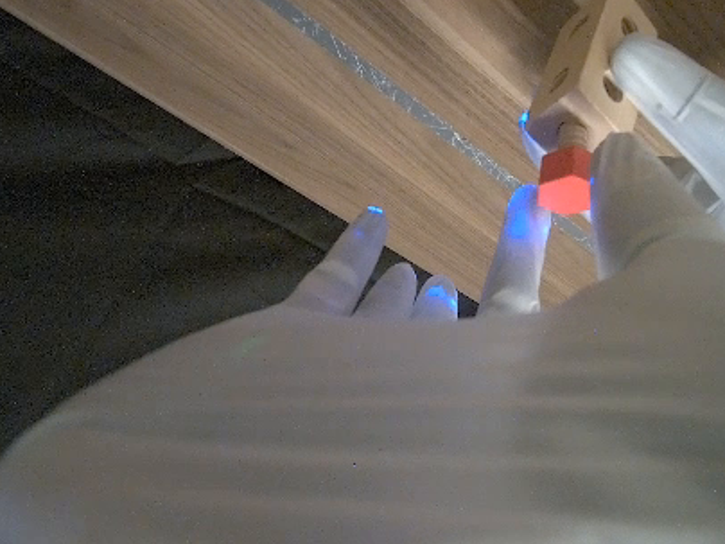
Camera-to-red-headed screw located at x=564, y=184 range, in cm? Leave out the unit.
12
